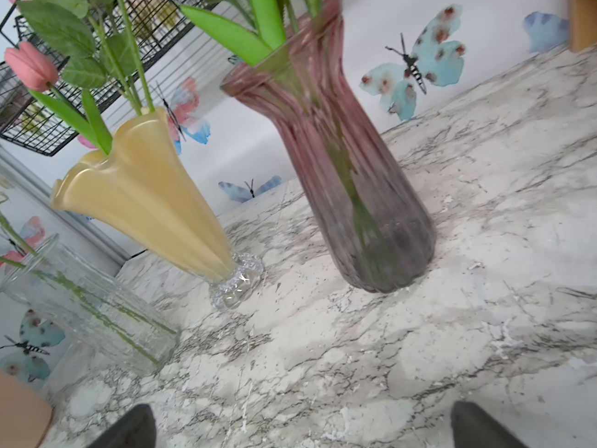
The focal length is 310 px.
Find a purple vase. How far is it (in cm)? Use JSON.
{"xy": [374, 223], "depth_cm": 25.3}
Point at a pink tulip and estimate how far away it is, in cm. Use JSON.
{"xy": [31, 66], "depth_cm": 33.0}
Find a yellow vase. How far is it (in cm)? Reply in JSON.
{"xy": [132, 189], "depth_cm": 29.7}
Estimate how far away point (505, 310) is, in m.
0.230
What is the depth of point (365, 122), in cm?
22.9
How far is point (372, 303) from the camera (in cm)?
30.0
